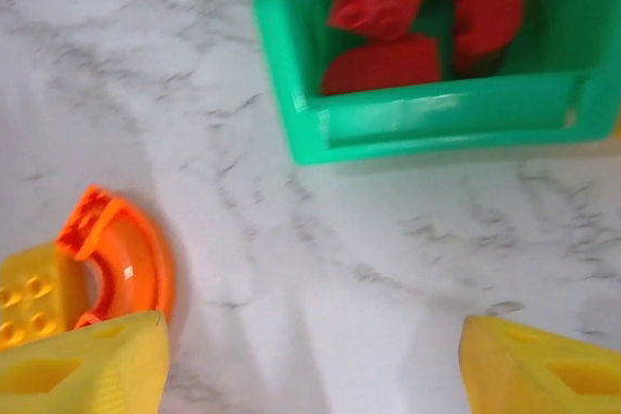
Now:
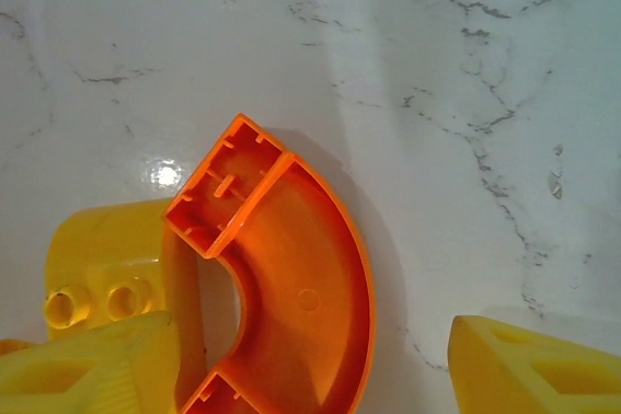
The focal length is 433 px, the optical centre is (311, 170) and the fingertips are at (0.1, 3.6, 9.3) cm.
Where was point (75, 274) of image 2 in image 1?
[11, 280]
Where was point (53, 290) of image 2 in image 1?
out of view
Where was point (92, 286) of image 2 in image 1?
[20, 283]
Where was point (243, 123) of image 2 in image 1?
[94, 188]
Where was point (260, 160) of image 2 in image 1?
[103, 205]
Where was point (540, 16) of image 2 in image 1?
[244, 113]
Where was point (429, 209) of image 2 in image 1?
[198, 220]
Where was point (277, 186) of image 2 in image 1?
[113, 217]
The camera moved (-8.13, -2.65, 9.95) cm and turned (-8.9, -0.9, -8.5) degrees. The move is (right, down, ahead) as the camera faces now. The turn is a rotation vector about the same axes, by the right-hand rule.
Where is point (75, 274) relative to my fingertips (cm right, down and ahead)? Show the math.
Match in image 1: (11, 280)
Lens distortion: small
Without the rotation = (11, 280) rotated by (8.9, 0.9, 8.5) degrees = (19, 167)
Disparity in y = 167 - 274 = -107 px
Pixels from centre = 167 - 170 = -3 px
Depth = (focal length * move down - pixels from centre * move ahead) / disparity = (433 * (-2.65) - (-3) * 9.95) / (-107) = (-1147.45 - (-29.85)) / (-107) = -1117.6 / (-107) = 10.4 cm
Right of the camera = (x - centre x) * depth / focal length = (75 - 311) * 10.4 / 433 = -5.7 cm
Down from the camera = (y - centre y) * depth / focal length = (274 - 170) * 10.4 / 433 = 2.5 cm
From the fingertips = (right, down, depth) - fingertips = (-5.7, 2.5, 10.4) - (0.1, 3.6, 9.3) = (-5.8, -1.1, 1.1) cm
Between the fingers? no
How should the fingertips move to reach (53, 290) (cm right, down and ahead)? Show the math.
Match in image 1: out of view, so can't triangulate
Depth ~ 10.2 cm
Right of the camera = (x - centre x) * depth / focal length = (53 - 311) * 10.2 / 433 = -6.1 cm
Down from the camera = (y - centre y) * depth / focal length = (290 - 170) * 10.2 / 433 = 2.8 cm
From the fingertips = (right, down, depth) - fingertips = (-6.1, 2.8, 10.2) - (0.1, 3.6, 9.3) = (-6.2, -0.8, 0.9) cm
Between the fingers? no
